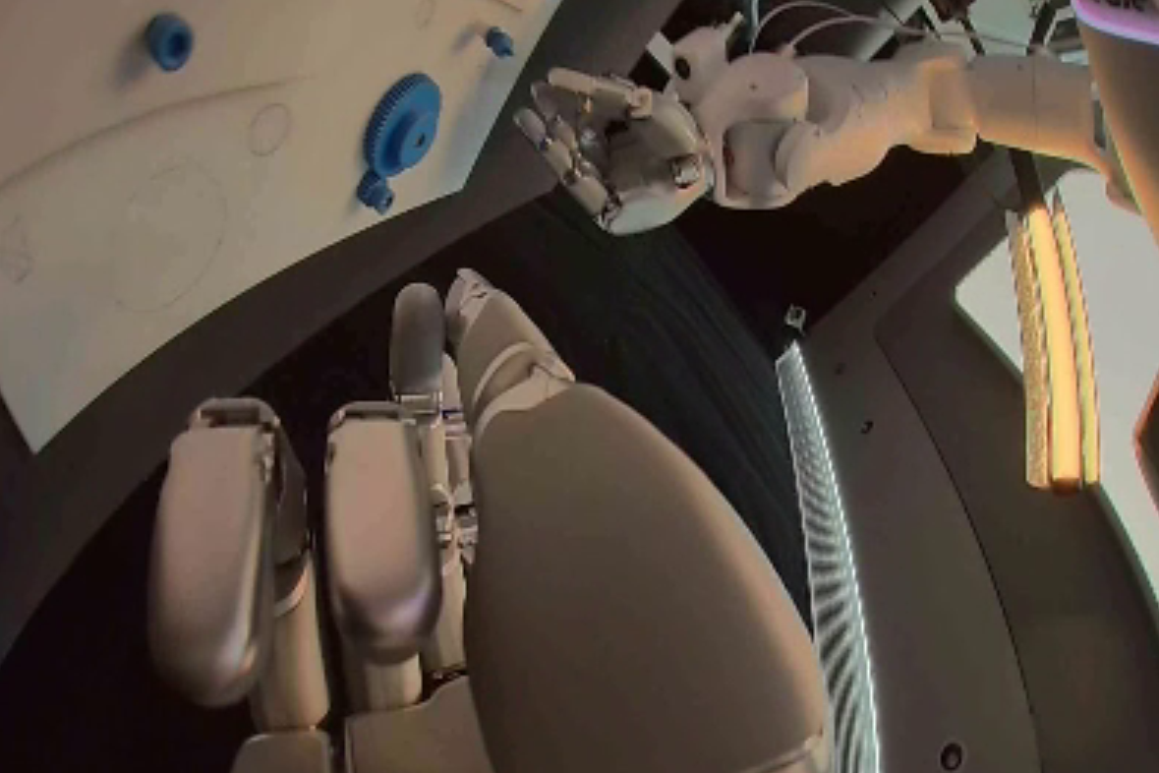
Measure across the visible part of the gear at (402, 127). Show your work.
True size ≈ 6.1 cm
Endpoints: (372, 173), (433, 82)
Size in pixels = sqrt((433 - 372)^2 + (173 - 82)^2) = 110 px
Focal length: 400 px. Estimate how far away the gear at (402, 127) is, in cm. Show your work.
Distance = focal length * true size / size in pixels = 400 * 6.1 / 110 = 22.2 cm
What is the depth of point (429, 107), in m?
0.220
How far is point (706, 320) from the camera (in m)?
2.133
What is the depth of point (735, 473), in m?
1.600
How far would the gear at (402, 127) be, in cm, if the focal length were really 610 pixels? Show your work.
Distance = focal length * true size / size in pixels = 610 * 6.1 / 110 = 33.8 cm
